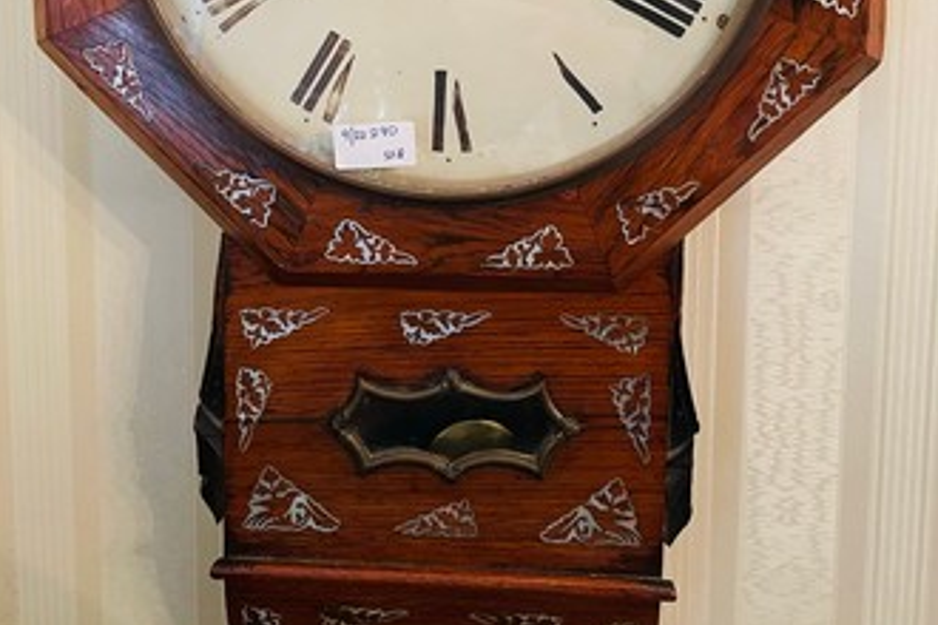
What depth does the camera see the clock drop trunk at? Round it. Tell me briefly. Answer: Maybe 0.97 m.
